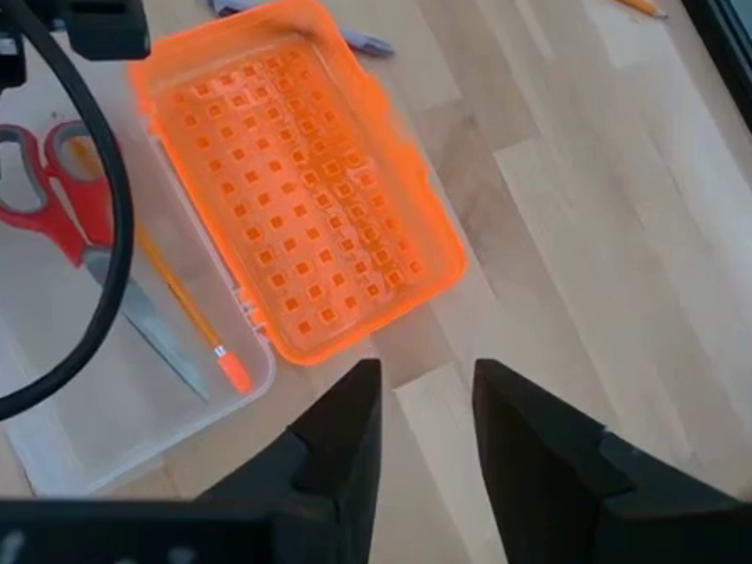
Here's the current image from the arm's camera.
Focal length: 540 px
The left-right offset of the orange pencil @ (195,309) with respect to the end effector is five inches left.
Along the tool axis, the orange pencil @ (195,309) sits beyond the tool tip by eight inches.
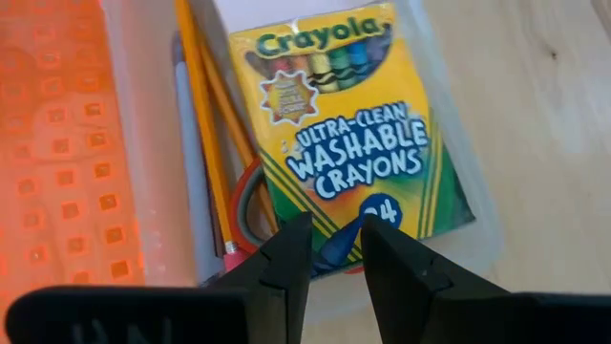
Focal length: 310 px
The left-right offset of the blue-grey pen @ (189,143) with respect to the end effector is three inches left.
Along the tool axis, the blue-grey pen @ (189,143) sits beyond the tool tip by two inches.
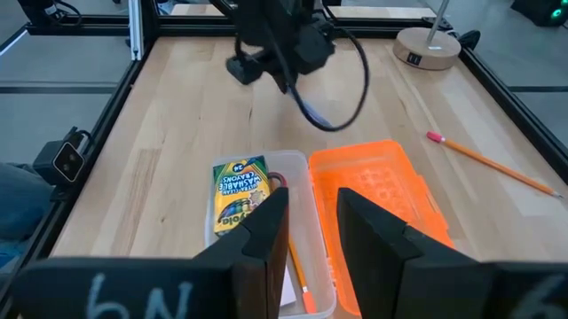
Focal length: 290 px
Along the tool axis, the thin pencil @ (297,267) sits beyond the tool tip by seven inches.
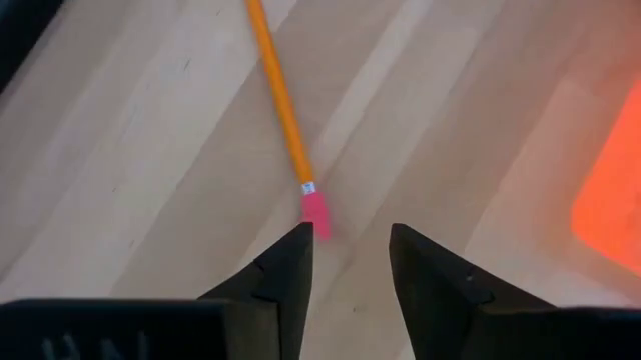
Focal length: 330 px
Along the tool axis, the orange pencil @ (282,105) sits beyond the tool tip by three inches.
